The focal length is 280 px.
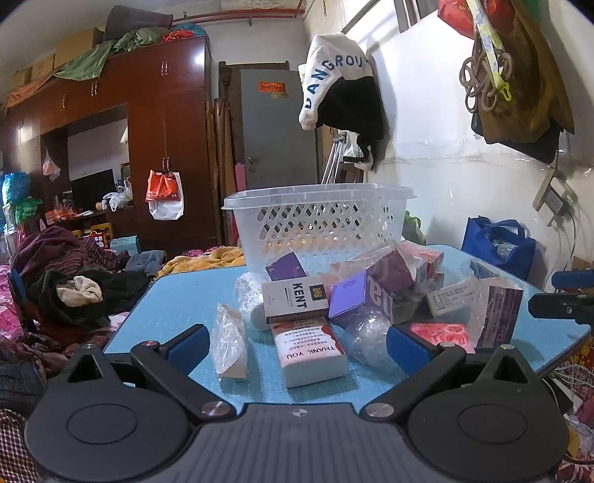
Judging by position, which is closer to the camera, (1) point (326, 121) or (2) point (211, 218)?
(1) point (326, 121)

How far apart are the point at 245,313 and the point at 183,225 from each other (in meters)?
2.349

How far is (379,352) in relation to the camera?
0.661 ft

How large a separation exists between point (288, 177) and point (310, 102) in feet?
5.197

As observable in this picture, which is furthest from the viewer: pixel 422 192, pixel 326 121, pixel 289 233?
pixel 326 121

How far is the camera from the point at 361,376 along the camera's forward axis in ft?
0.680

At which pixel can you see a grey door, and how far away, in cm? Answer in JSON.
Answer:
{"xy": [278, 130], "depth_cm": 257.9}

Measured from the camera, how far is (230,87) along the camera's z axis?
244.2 centimetres

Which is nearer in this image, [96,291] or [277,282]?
[277,282]

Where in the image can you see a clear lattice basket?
(316,219)

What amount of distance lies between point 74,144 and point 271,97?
2355 millimetres

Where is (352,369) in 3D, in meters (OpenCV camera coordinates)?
(0.047, 0.087, 0.215)

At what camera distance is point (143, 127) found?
201.3 cm

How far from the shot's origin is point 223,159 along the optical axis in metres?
2.548

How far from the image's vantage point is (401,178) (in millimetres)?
1294

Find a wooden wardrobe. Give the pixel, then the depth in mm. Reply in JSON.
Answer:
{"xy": [149, 130], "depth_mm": 2034}

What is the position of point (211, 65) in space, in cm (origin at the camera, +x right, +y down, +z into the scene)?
(-93.5, -217.3, 234.4)

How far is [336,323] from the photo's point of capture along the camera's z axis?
230mm

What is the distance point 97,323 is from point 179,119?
6.604 ft

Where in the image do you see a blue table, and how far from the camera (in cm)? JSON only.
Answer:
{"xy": [178, 297], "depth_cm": 37.7}

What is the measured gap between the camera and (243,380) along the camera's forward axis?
0.213 metres

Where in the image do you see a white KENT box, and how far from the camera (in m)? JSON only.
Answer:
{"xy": [293, 297], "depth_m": 0.245}
